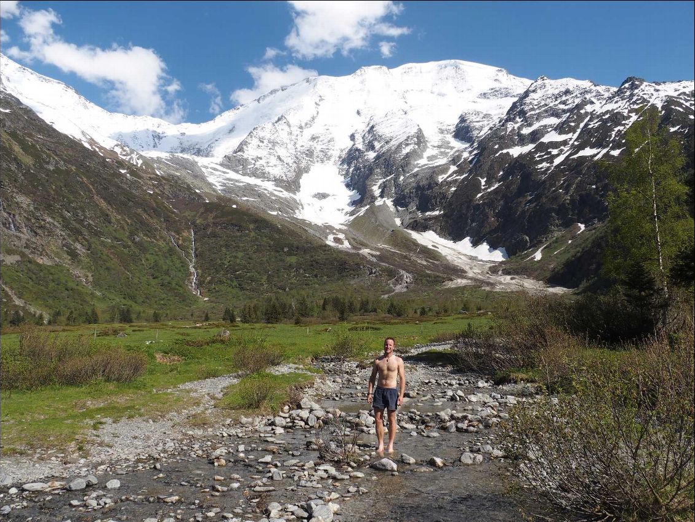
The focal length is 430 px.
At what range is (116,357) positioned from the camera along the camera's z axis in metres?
24.4

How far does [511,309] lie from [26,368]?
2703 centimetres

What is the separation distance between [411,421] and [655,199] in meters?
20.4

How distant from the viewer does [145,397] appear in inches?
855

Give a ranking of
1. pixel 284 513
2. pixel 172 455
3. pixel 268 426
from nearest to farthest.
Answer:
pixel 284 513 → pixel 172 455 → pixel 268 426

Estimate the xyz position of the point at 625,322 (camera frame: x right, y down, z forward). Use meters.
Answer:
(17.68, 3.94, 27.48)

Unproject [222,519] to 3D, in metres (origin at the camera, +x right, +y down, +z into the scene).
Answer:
(-2.85, 5.88, 9.82)

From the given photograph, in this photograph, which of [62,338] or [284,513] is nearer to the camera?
[284,513]

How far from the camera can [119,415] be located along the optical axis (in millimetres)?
18332

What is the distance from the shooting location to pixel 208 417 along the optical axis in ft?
63.1

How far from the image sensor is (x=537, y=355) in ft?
78.2

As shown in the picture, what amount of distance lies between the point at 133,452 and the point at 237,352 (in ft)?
56.7

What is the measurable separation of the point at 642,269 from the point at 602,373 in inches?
825

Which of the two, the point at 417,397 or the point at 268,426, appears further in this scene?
the point at 417,397

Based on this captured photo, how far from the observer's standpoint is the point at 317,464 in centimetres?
1325

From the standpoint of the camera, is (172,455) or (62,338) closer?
(172,455)

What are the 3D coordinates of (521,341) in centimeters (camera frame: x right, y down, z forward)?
(1071, 499, 2663)

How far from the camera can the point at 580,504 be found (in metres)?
7.63

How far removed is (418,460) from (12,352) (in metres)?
20.3

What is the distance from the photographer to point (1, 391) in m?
17.8

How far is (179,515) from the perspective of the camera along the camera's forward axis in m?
10.0

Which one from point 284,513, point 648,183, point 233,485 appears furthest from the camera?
point 648,183

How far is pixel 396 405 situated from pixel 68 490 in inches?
368
